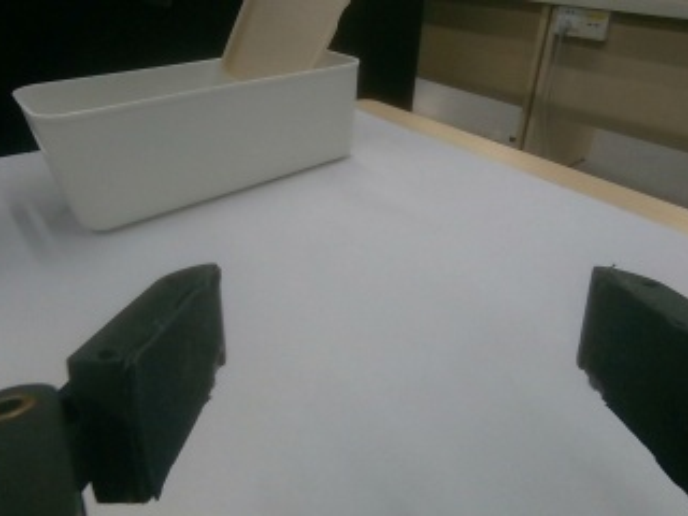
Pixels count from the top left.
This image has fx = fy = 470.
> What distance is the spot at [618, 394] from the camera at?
8.9 centimeters
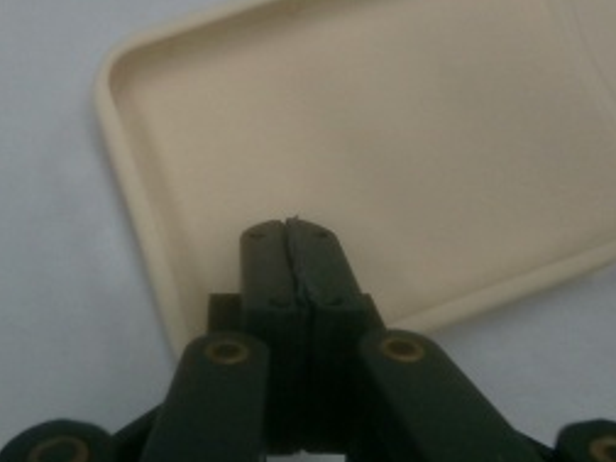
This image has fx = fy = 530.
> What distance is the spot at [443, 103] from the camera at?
11.4 centimeters
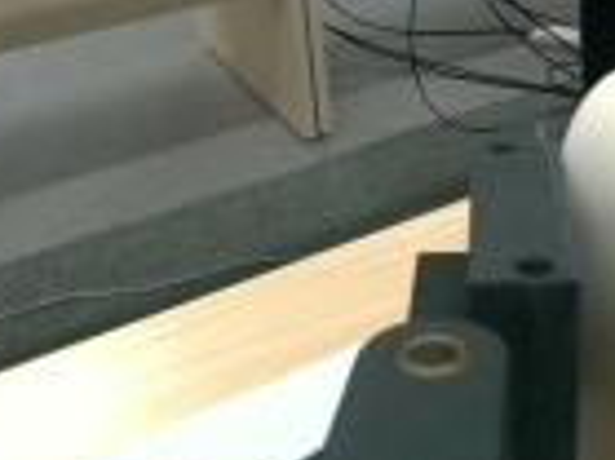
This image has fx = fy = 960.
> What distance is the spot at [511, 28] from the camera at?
216.9 centimeters
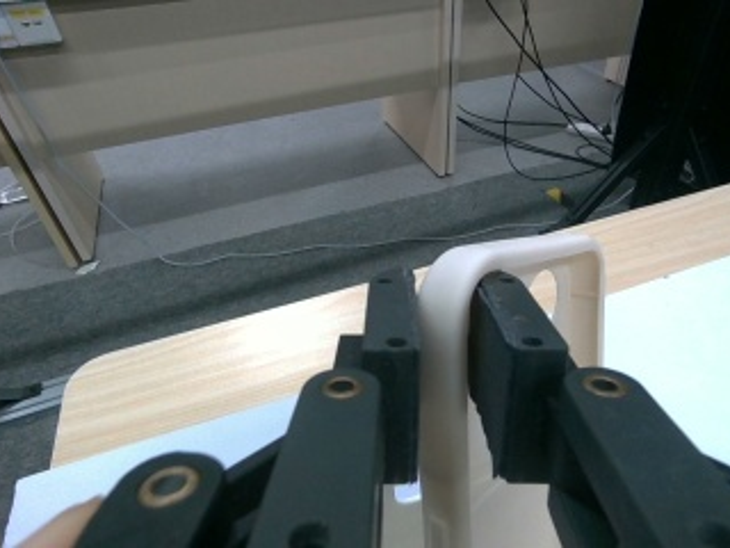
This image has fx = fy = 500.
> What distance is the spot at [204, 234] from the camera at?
156.5 centimeters
